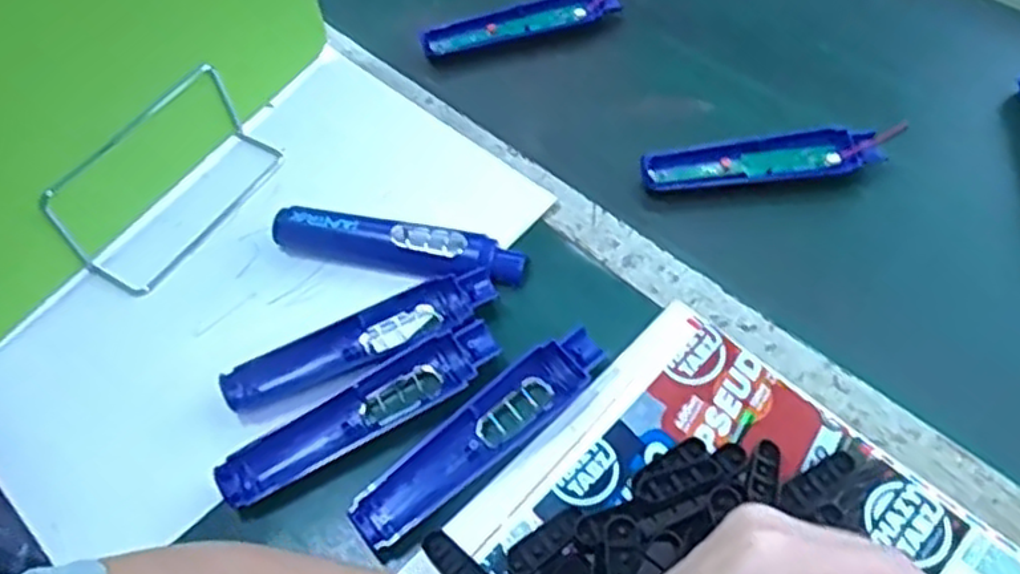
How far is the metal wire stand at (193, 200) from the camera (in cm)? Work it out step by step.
Edges: (75, 257), (242, 121)
Physical span ~ 14.9 cm
Span in the image = sqrt((242 - 75)**2 + (257 - 121)**2) = 215 px
Focal length ~ 830 px
Distance = focal length * physical span / span in the image = 830 * 14.9 / 215 = 57.5 cm
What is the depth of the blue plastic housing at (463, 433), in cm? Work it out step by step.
Edges: (362, 539), (591, 339)
Physical span ~ 17.6 cm
Span in the image = sqrt((591 - 362)**2 + (539 - 339)**2) = 304 px
Distance = focal length * physical span / span in the image = 830 * 17.6 / 304 = 48.1 cm
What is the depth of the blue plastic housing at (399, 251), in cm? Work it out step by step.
Edges: (271, 229), (527, 265)
Physical span ~ 17.4 cm
Span in the image = sqrt((527 - 271)**2 + (265 - 229)**2) = 259 px
Distance = focal length * physical span / span in the image = 830 * 17.4 / 259 = 55.8 cm
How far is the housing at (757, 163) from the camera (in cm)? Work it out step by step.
Edges: (641, 160), (903, 131)
Physical span ~ 19.3 cm
Span in the image = sqrt((903 - 641)**2 + (160 - 131)**2) = 264 px
Distance = focal length * physical span / span in the image = 830 * 19.3 / 264 = 60.7 cm
